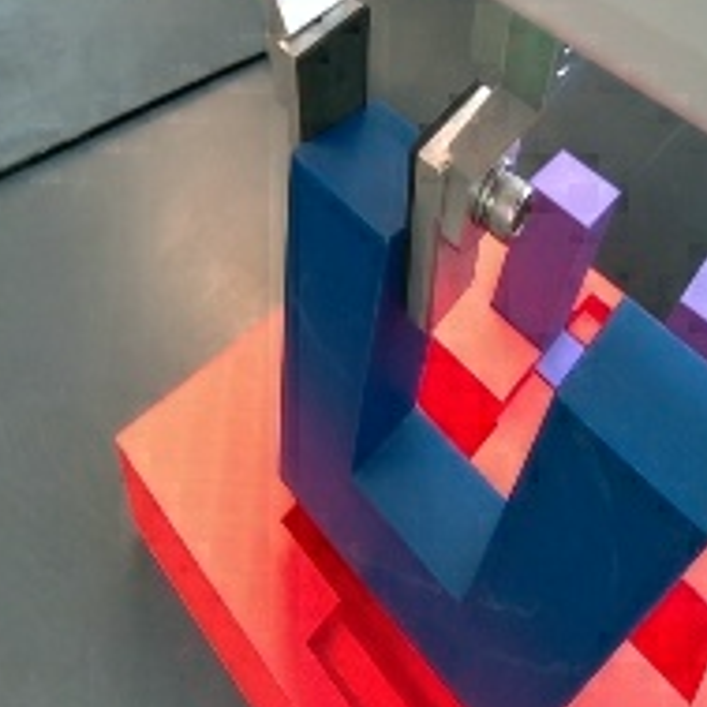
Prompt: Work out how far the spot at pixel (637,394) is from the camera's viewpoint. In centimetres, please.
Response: 10.9 cm

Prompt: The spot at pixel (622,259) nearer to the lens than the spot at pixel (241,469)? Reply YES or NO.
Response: NO

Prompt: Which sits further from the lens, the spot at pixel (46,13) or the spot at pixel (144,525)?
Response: the spot at pixel (46,13)

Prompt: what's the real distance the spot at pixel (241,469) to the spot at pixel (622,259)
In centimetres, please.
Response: 27.6 cm

